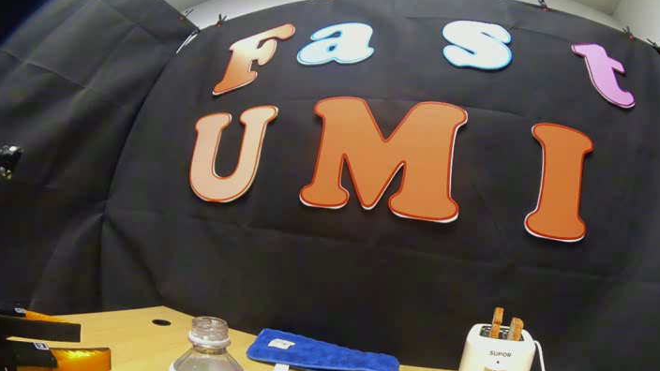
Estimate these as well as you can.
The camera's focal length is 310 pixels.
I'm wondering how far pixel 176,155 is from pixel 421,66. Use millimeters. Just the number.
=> 742
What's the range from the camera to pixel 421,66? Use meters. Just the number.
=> 0.672
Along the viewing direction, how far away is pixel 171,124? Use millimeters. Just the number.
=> 920
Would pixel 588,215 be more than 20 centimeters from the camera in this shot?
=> Yes
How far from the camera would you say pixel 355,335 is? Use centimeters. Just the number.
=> 54.9
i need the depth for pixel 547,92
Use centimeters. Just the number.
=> 54.6
